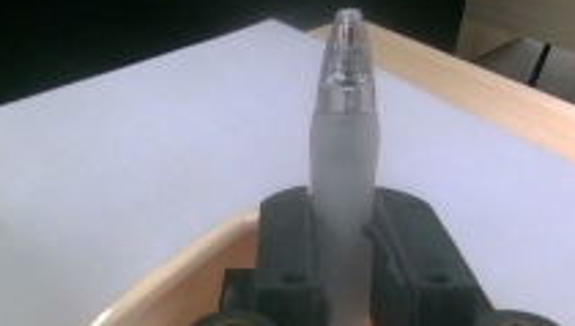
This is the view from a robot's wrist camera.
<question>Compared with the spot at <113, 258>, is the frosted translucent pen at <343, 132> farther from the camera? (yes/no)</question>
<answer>no</answer>
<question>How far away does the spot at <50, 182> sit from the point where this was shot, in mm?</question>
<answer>That's 378 mm.</answer>
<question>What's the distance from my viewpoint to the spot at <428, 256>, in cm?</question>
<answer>7.8 cm, roughly.</answer>
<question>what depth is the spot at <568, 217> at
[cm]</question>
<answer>Somewhere near 31.9 cm.</answer>
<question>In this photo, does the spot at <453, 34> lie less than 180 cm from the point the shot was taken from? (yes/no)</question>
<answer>yes</answer>
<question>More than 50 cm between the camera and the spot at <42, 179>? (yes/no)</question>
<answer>no</answer>
